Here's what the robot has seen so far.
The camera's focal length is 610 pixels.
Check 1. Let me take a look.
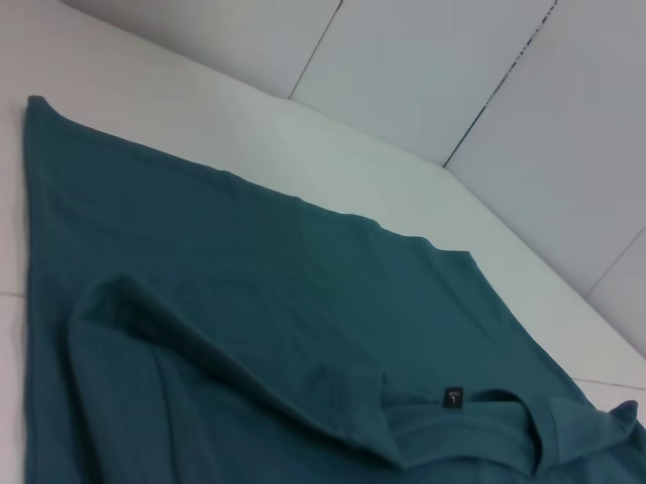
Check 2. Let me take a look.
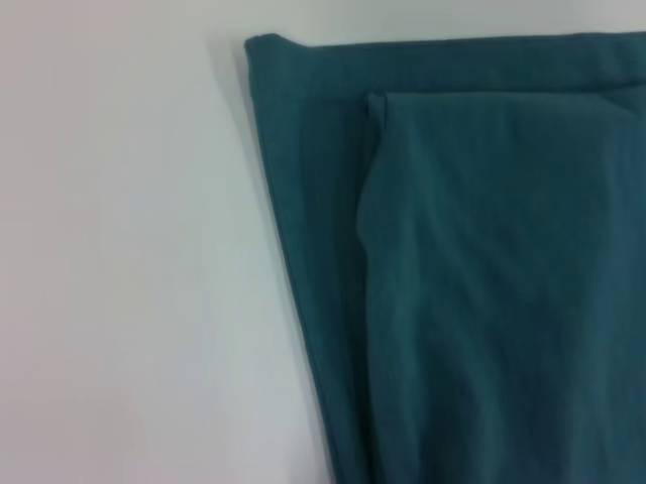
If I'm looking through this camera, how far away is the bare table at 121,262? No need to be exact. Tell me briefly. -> Estimated at 19cm.
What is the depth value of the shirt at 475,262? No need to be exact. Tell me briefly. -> Roughly 21cm.
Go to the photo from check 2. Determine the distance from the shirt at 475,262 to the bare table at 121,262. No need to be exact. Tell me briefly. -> Close to 12cm.
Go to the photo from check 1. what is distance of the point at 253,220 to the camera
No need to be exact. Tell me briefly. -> Maybe 54cm.
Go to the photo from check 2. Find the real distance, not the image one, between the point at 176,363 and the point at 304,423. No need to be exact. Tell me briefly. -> Roughly 4cm in a straight line.
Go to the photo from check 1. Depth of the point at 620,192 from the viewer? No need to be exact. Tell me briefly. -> I'd say 94cm.
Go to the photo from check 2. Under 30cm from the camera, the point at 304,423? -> Yes.
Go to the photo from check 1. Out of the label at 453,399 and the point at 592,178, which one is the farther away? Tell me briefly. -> I think the point at 592,178.
